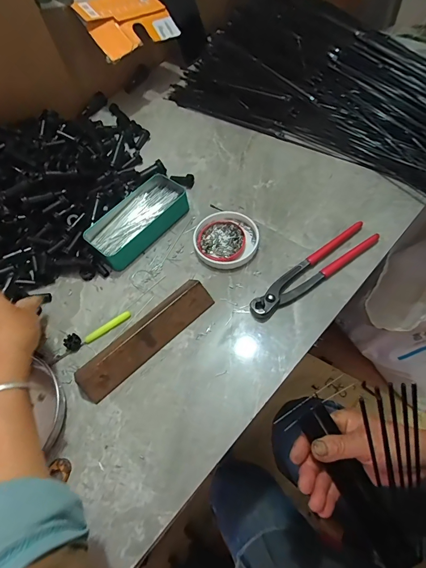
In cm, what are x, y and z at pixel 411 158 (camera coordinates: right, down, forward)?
(30.6, -19.4, 52.8)

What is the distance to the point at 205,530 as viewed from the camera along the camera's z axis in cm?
93.5

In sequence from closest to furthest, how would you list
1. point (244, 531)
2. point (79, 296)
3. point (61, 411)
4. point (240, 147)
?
point (61, 411), point (79, 296), point (244, 531), point (240, 147)

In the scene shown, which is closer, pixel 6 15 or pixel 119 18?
pixel 6 15

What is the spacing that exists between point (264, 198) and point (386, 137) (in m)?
0.224

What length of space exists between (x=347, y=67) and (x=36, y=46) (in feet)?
1.693

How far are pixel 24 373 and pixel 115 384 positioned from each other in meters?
0.110

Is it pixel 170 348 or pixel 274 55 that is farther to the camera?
pixel 274 55

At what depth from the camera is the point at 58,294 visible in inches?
18.71

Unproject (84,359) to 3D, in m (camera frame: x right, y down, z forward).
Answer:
(-0.157, 0.093, 0.420)

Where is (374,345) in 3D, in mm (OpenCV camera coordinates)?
(526, 199, 1113)

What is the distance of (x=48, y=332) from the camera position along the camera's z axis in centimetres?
44.5

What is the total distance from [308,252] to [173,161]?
29.6cm

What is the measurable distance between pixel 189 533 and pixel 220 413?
767mm

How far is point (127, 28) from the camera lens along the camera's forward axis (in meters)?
0.604

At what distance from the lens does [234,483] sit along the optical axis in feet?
1.923

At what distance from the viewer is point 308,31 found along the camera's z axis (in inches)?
25.04

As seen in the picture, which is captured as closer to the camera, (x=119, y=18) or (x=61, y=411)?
(x=61, y=411)

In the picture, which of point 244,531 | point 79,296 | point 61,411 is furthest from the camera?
point 244,531

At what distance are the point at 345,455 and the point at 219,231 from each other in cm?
31.5

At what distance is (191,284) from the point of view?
17.19 inches

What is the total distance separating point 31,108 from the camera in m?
0.604

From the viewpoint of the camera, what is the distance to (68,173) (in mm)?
532
